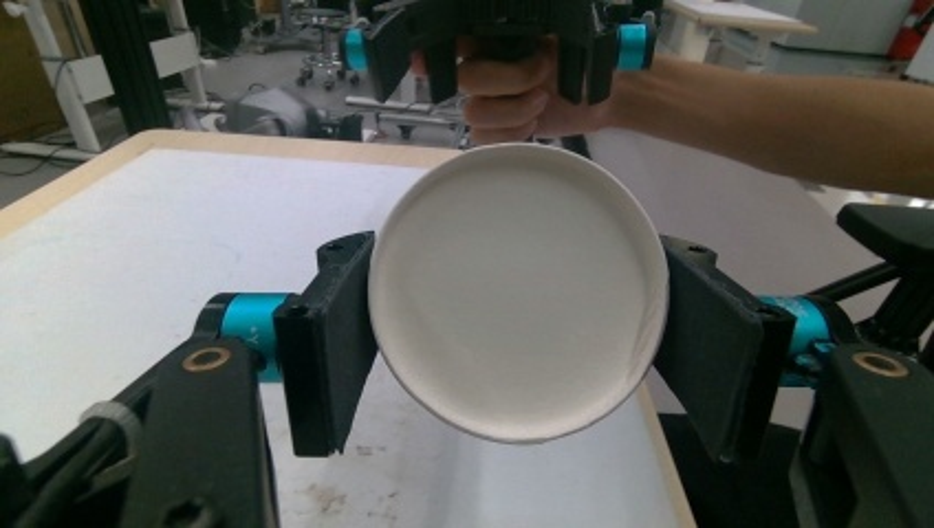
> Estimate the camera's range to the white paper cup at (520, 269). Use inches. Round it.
3
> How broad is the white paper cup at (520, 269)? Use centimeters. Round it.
5
